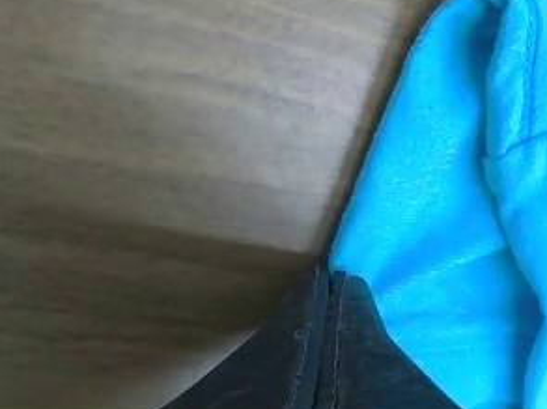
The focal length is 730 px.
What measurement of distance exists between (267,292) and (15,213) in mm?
50

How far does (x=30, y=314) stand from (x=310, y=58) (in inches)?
2.73

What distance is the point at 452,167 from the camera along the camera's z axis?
0.499 feet

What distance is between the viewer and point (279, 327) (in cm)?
10.9

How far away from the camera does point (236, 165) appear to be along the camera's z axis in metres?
0.141

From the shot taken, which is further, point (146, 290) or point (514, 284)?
point (514, 284)

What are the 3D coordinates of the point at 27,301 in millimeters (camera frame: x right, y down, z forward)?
(-43, 17, 134)

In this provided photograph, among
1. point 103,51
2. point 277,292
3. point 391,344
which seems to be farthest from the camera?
point 277,292

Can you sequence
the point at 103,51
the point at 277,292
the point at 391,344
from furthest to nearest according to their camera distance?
1. the point at 277,292
2. the point at 103,51
3. the point at 391,344

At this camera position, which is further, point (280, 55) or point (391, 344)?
point (280, 55)

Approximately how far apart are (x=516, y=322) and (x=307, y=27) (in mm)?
82

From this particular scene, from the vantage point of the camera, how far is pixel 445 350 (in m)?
0.160

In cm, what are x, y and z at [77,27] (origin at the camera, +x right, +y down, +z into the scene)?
(-3.2, -3.0, 12.6)

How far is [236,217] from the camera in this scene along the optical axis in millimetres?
144

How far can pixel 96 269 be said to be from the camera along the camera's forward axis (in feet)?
0.449

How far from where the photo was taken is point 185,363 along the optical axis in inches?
5.80

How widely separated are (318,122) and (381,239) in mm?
28

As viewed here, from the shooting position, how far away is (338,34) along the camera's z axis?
142 mm

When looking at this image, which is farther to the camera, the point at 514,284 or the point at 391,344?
the point at 514,284

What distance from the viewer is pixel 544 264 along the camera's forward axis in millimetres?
157

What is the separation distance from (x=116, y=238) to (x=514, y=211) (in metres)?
0.083

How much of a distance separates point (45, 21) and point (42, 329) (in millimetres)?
54

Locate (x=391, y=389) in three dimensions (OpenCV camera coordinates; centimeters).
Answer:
(1.4, 2.2, 8.4)
